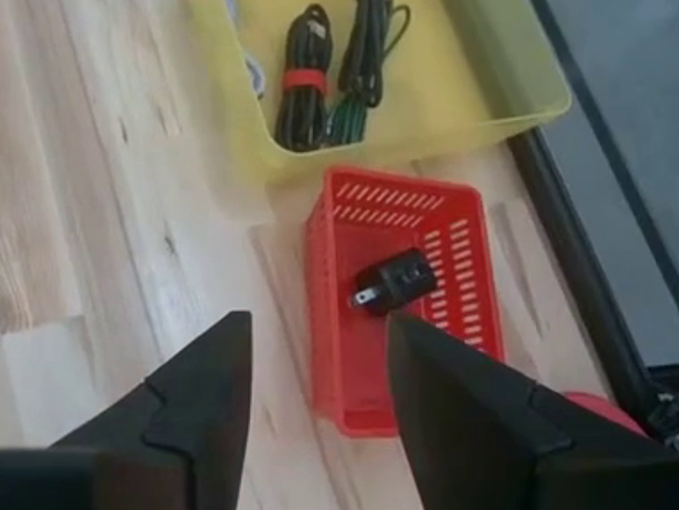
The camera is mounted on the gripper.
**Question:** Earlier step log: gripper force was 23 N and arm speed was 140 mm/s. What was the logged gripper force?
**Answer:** The logged gripper force was 23 N.

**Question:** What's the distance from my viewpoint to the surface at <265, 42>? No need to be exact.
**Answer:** 418 mm.

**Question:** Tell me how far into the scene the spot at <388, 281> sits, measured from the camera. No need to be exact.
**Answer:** 371 mm.

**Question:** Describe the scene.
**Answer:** A gripper with two black fingers is over a light wood-look surface, near a small container with a black plug adapter inside. Beyond it is a larger container holding bundled dark cables. A dark-edged grey object runs along the right side.

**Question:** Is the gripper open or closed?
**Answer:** The gripper is open, with a wide gap between its two fingers.

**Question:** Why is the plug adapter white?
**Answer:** The plug adapter isn't white; it is black.

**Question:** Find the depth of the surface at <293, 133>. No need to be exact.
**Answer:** 384 mm.

